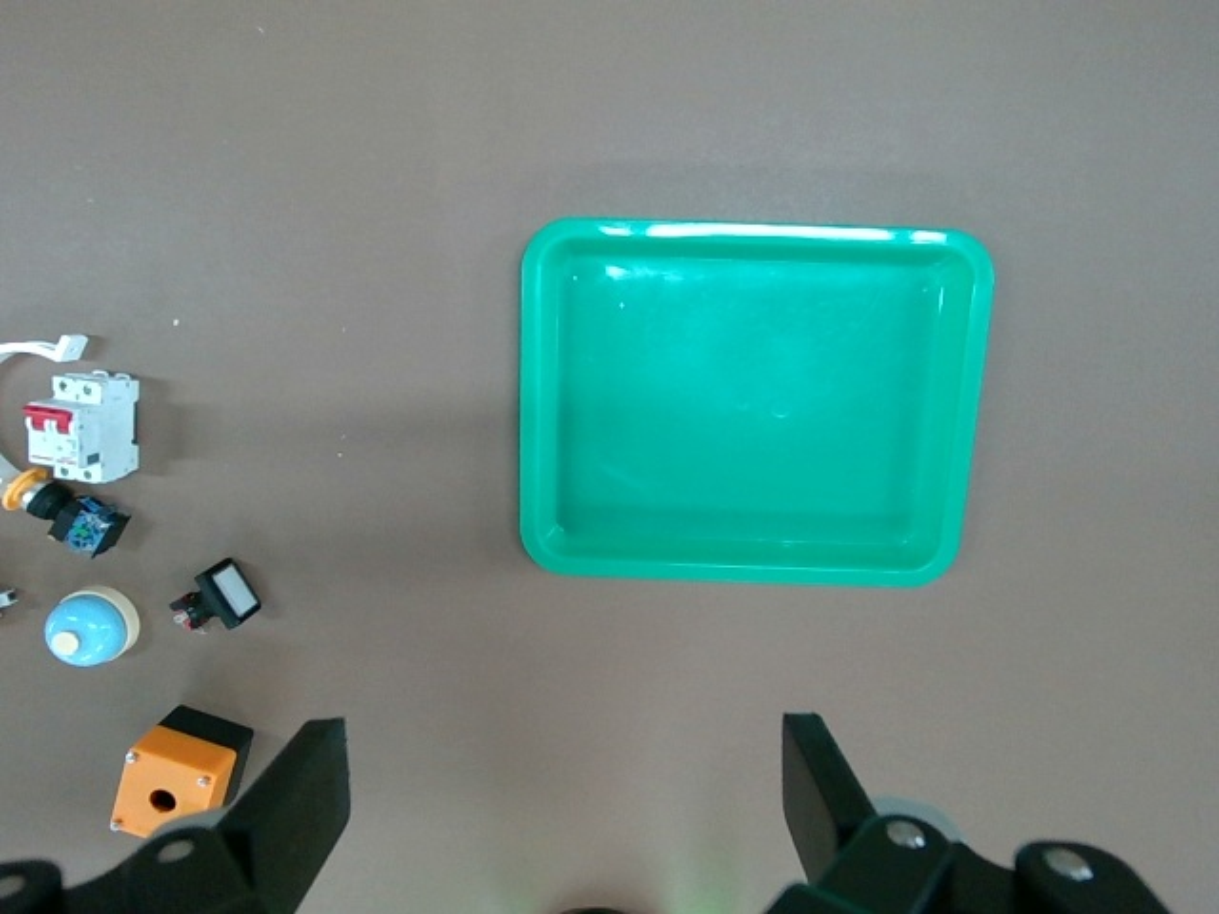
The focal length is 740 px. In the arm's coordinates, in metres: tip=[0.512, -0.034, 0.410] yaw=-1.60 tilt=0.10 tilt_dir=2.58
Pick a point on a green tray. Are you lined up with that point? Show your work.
Green tray: pixel (751, 395)
Going straight down, the gripper lands at: (621, 429)
Offset right in the picture ≈ 0.099 m
Offset up in the picture ≈ 0.025 m
Picture right, in the arm's axes = (cos(yaw), sin(yaw)) = (cos(-1.60), sin(-1.60)) = (-0.029, -1.000)
Picture up, in the arm's axes = (-sin(yaw), cos(yaw)) = (1.000, -0.029)
Move = offset right × picture right + offset up × picture up = 0.099 × (-0.029, -1.000) + 0.025 × (1.000, -0.029) = (0.022, -0.100) m
Goal = tip + move = (0.512, -0.034) + (0.022, -0.100) = (0.534, -0.134) m
Distance to move = √(0.022² + (-0.100)²) = 0.102 m
Lined up (within 0.02 m)? 0.102 ≥ 0.02, so no
